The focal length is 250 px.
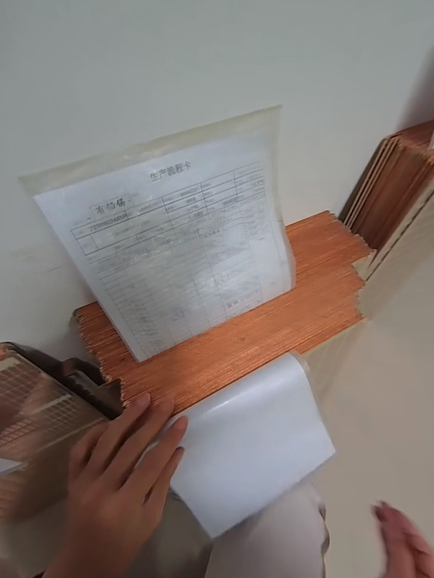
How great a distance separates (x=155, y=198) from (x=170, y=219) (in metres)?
0.023

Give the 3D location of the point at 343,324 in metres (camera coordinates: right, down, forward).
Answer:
(0.160, 0.046, 0.312)

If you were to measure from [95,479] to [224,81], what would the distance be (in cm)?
68.1

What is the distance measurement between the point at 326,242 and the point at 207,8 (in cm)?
46.5

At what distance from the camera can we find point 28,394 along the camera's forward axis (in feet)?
1.134

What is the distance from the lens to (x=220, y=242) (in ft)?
0.864

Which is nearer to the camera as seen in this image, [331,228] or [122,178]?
[122,178]

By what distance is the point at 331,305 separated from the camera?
324mm

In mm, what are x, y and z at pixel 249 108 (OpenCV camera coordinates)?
(74, -410, 560)

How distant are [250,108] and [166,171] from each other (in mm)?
481

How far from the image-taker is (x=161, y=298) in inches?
9.98

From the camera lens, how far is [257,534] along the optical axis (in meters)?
0.332

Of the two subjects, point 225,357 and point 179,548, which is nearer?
point 225,357

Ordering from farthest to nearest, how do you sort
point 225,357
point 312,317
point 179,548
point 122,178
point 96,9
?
point 179,548, point 96,9, point 312,317, point 225,357, point 122,178

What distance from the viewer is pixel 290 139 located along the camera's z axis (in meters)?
0.609

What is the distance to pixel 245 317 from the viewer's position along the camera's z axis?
31.1 cm

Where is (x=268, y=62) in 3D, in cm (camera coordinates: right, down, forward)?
(10.9, -47.9, 52.2)

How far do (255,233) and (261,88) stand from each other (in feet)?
1.537

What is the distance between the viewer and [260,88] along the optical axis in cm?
54.6

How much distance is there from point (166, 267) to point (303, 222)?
0.250 metres

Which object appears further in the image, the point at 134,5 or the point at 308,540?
the point at 134,5

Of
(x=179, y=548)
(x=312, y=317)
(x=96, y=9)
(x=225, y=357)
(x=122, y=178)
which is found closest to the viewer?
(x=122, y=178)

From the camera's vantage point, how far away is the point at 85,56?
361mm
